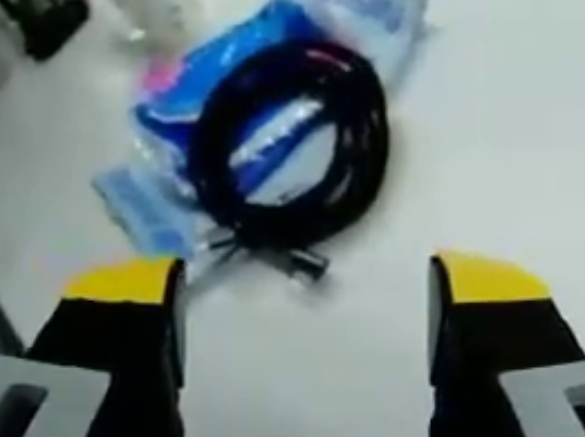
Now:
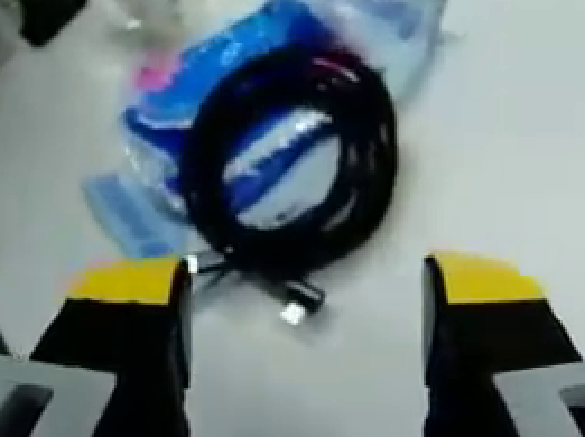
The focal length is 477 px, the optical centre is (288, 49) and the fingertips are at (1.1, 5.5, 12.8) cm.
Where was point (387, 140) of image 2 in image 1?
[378, 123]
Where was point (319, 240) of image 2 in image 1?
[322, 213]
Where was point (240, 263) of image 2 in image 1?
[248, 240]
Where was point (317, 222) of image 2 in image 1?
[318, 198]
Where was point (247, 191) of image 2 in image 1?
[252, 175]
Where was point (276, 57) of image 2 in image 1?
[274, 53]
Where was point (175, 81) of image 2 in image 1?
[180, 81]
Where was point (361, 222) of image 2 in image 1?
[359, 197]
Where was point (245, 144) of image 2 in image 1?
[248, 133]
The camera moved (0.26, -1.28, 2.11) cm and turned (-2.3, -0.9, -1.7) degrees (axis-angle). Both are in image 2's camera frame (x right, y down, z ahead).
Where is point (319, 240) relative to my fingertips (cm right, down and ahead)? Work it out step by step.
Match in image 1: (322, 213)
Lens distortion: too large to triangulate
Depth by eye ≈ 17.9 cm
Right of the camera ≈ 1.2 cm
Down from the camera ≈ 7.6 cm
From the fingertips = (right, down, depth) − fingertips = (1.2, 7.6, 17.9) − (1.1, 5.5, 12.8) = (0.1, 2.1, 5.1) cm
Would the fingertips close on that exact spot? no
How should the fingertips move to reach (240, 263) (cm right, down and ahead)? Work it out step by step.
Match in image 1: (248, 240)
Lens distortion: too large to triangulate
Depth by eye ≈ 18.3 cm
Right of the camera ≈ -2.0 cm
Down from the camera ≈ 8.9 cm
From the fingertips = (right, down, depth) − fingertips = (-2.0, 8.9, 18.3) − (1.1, 5.5, 12.8) = (-3.1, 3.4, 5.5) cm
Would the fingertips close on that exact spot? no
